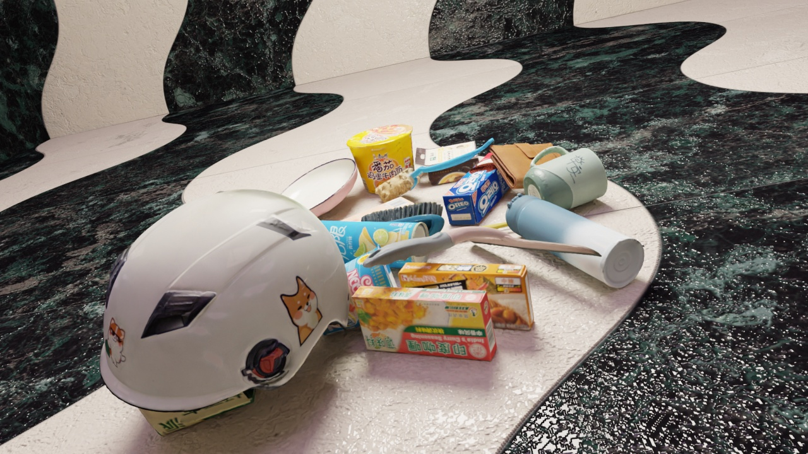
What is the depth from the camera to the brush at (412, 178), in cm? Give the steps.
Edge pixels: (380, 197), (492, 138)
Actual size across the line of sight ~ 23.4 cm
Size in pixels = sqrt((492 - 380)**2 + (197 - 138)**2) = 127 px
Focal length ~ 580 px
Distance from the camera = focal length * actual size / size in pixels = 580 * 23.4 / 127 = 106.9 cm
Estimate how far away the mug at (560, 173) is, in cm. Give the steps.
Edge pixels: (523, 179), (607, 179)
Actual size across the line of sight ~ 13.3 cm
Size in pixels = 607 - 523 = 84 px
Distance from the camera = focal length * actual size / size in pixels = 580 * 13.3 / 84 = 91.8 cm
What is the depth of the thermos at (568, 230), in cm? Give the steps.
Edge pixels: (506, 210), (640, 269)
Actual size across the line of sight ~ 19.6 cm
Size in pixels = sqrt((640 - 506)**2 + (269 - 210)**2) = 146 px
Distance from the camera = focal length * actual size / size in pixels = 580 * 19.6 / 146 = 77.9 cm
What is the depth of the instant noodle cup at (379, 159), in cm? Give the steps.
Edge pixels: (351, 153), (412, 127)
Actual size across the line of sight ~ 13.6 cm
Size in pixels = sqrt((412 - 351)**2 + (153 - 127)**2) = 66 px
Distance from the camera = focal length * actual size / size in pixels = 580 * 13.6 / 66 = 119.5 cm
